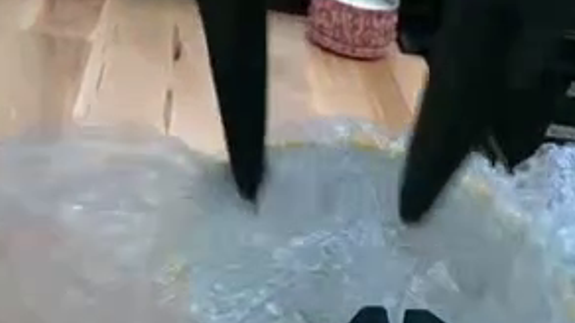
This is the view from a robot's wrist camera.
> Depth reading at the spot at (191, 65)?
14.8 inches
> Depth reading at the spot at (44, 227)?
9.4 inches
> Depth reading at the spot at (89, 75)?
13.7 inches
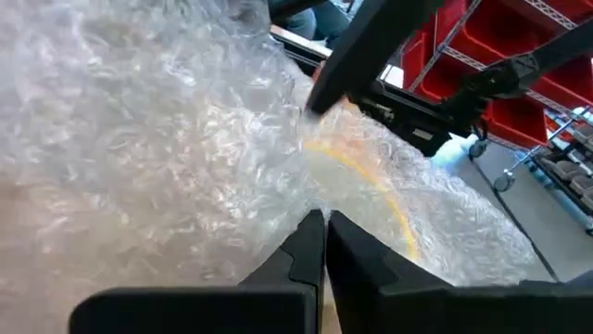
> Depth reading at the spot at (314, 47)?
20.8 inches
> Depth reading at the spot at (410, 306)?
1.8 inches
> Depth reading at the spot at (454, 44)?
66.3 inches
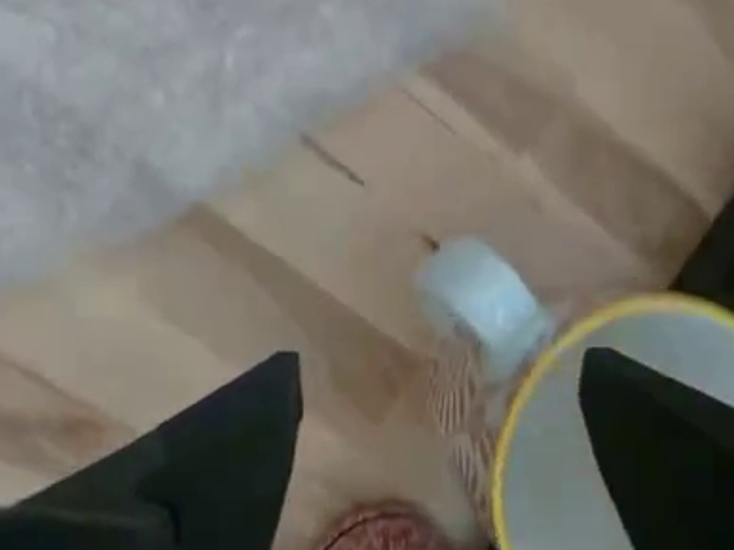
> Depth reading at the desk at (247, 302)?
9.4 inches
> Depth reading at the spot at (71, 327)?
9.2 inches
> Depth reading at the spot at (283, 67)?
9.2 inches
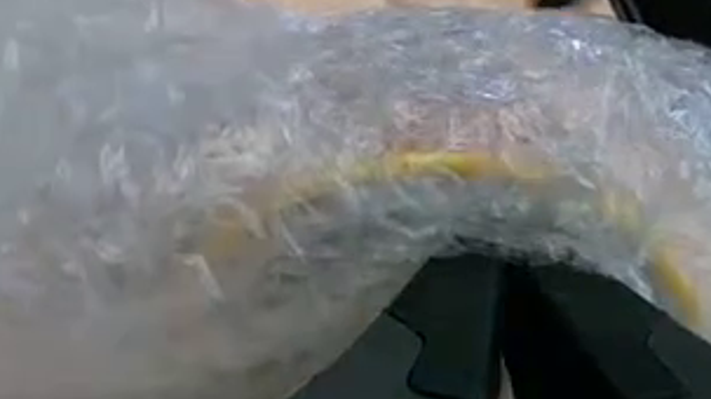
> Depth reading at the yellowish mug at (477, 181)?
3.6 inches
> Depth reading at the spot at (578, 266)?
3.4 inches
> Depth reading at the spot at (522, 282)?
3.4 inches
